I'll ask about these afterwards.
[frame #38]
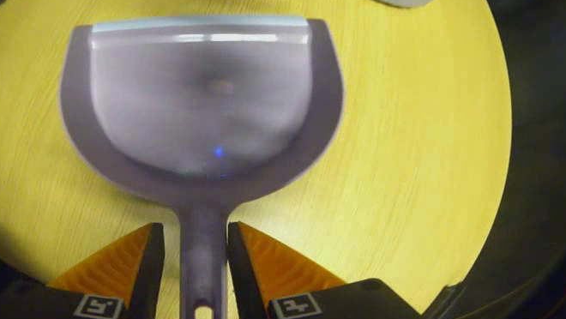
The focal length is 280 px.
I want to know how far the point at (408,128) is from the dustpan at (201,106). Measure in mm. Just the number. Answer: 178
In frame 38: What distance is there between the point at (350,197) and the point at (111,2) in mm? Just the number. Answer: 270
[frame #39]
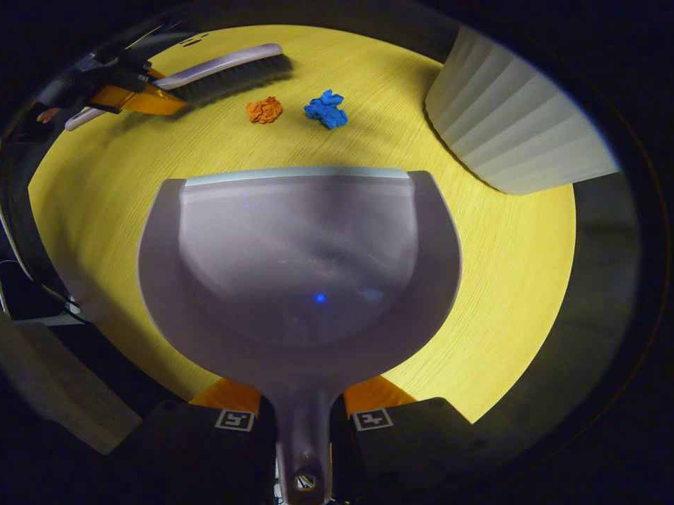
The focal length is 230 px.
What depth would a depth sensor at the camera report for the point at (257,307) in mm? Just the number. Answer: 141
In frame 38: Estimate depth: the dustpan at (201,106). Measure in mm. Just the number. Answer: 171
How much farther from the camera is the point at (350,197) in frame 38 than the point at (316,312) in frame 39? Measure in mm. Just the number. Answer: 65
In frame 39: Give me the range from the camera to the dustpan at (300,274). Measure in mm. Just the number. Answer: 152
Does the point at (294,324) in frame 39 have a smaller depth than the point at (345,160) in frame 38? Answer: Yes.
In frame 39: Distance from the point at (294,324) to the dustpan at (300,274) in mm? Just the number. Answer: 40
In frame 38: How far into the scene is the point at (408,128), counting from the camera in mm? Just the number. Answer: 229
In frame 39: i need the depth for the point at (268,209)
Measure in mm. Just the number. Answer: 153
